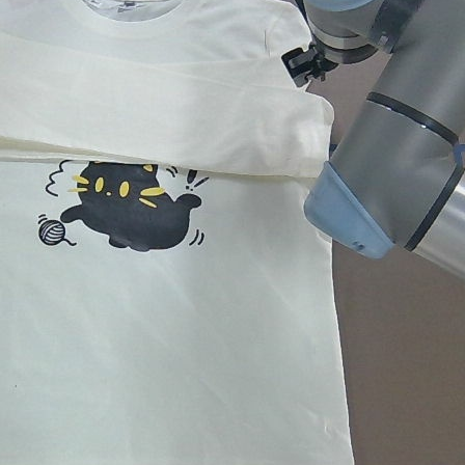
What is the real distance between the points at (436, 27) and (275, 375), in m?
0.414
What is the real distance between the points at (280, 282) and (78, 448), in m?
0.292
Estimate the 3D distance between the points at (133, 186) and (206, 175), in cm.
8.9
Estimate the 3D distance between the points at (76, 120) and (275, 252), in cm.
29.4
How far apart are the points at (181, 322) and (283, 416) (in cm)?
15.1
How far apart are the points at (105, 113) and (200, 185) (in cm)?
15.1
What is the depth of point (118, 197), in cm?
87.1
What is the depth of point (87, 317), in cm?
82.0
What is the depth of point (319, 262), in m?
0.845
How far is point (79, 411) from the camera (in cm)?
78.5
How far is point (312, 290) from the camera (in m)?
0.832
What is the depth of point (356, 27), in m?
0.562
